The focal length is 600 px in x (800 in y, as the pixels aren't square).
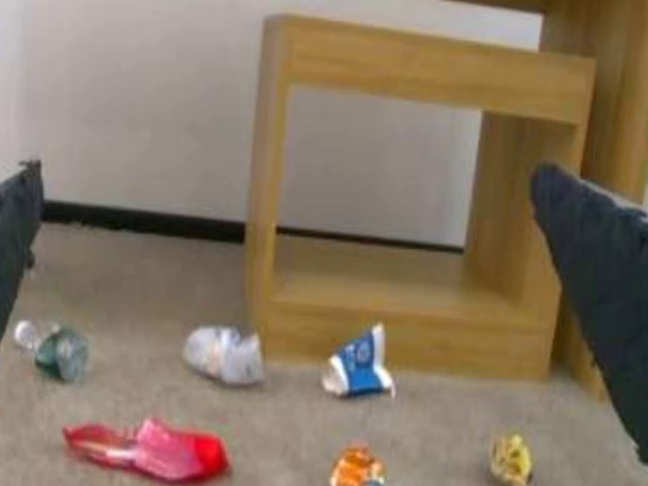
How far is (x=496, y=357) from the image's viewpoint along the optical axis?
3.961 ft

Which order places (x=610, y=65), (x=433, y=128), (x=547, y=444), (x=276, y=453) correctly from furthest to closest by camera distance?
(x=433, y=128) → (x=610, y=65) → (x=547, y=444) → (x=276, y=453)

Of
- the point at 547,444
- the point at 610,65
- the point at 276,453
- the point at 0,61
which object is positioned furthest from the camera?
the point at 0,61

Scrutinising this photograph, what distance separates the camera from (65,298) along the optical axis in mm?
1174

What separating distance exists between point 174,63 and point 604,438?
3.852 feet

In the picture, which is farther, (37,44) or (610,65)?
(37,44)

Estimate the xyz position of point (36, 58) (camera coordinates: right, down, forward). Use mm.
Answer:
(-777, -371, 1492)

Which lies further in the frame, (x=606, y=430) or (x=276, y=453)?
(x=606, y=430)

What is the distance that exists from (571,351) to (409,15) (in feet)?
2.613

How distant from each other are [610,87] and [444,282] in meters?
0.433

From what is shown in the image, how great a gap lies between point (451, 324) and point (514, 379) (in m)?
0.159

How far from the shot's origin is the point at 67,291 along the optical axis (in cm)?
119.9

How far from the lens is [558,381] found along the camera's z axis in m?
1.261

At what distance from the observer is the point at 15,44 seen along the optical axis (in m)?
1.473

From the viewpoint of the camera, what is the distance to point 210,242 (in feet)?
5.315

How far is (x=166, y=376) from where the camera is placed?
0.990m

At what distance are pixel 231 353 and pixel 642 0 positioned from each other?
88.6cm

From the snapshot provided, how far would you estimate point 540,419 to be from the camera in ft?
3.632

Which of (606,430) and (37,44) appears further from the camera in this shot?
(37,44)

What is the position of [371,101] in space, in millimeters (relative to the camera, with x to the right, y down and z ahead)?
(125, -302, 1697)

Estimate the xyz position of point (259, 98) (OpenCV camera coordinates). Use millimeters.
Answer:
(-146, -238, 1287)

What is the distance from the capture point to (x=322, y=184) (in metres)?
1.701

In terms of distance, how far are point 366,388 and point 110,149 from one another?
0.917 meters
